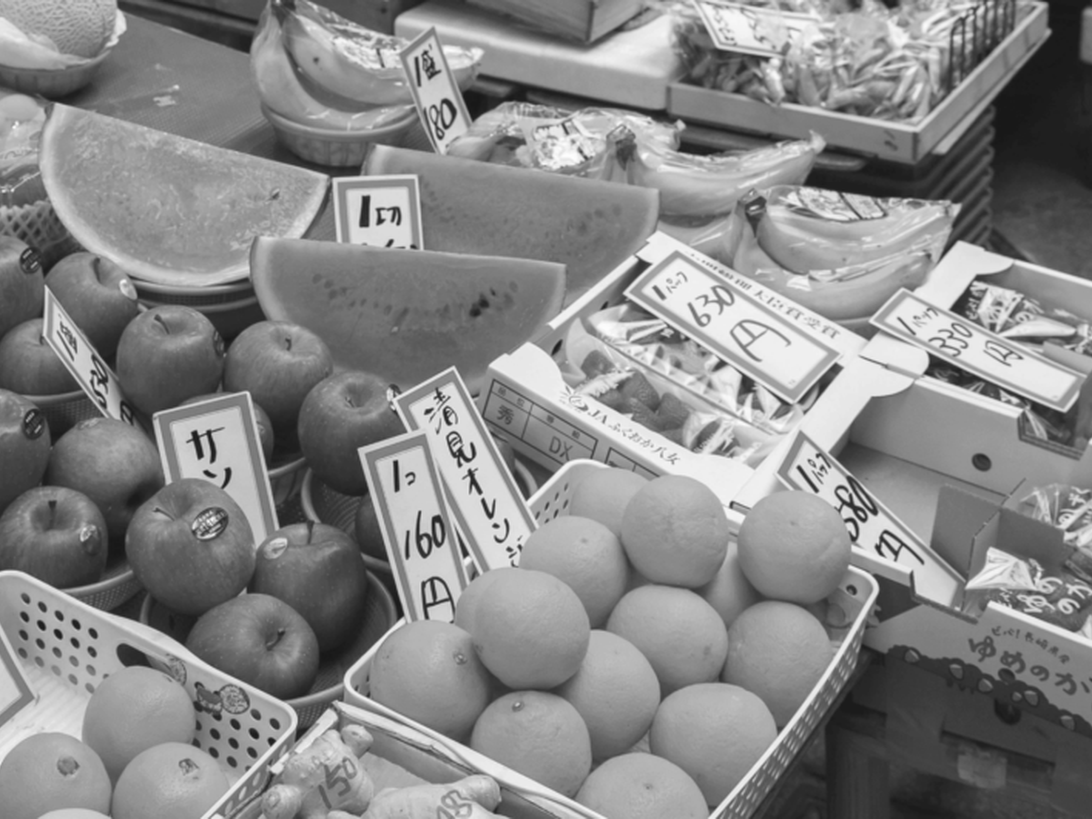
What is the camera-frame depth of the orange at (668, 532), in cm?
141.8
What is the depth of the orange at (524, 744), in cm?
124.6
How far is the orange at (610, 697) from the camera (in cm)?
130.6
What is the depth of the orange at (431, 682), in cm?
128.7
